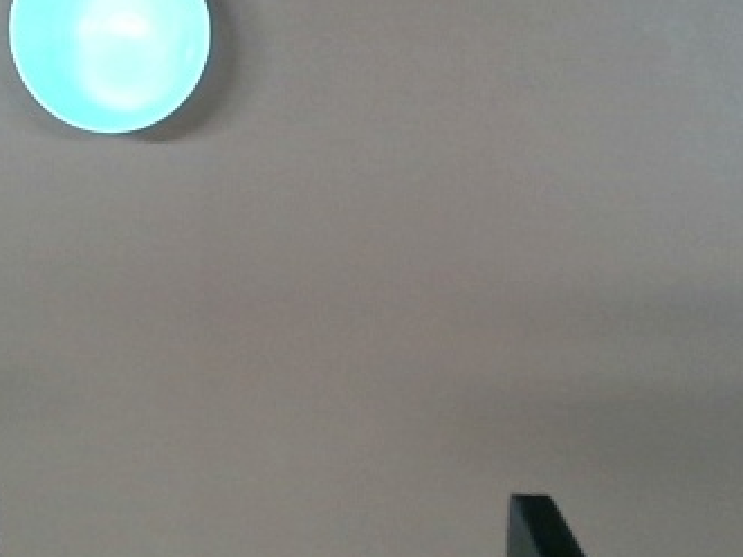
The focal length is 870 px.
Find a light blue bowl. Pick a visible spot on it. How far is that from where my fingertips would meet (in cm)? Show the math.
Where the fingertips would meet: at (260, 513), depth ≈ 16.4 cm
Light blue bowl: at (111, 25), depth ≈ 55.3 cm
Forward = object depth - fingertip depth = 55.3 - 16.4 = 38.9 cm
Right of the fingertips ≈ -12.1 cm
Down from the fingertips ≈ -16.9 cm
Distance = sqrt(forward^2 + right^2 + down^2) = sqrt(38.9^2 + (-12.1)^2 + (-16.9)^2) = 44.1 cm
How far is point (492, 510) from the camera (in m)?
0.585
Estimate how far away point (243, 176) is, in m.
0.567
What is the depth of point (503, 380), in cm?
57.6
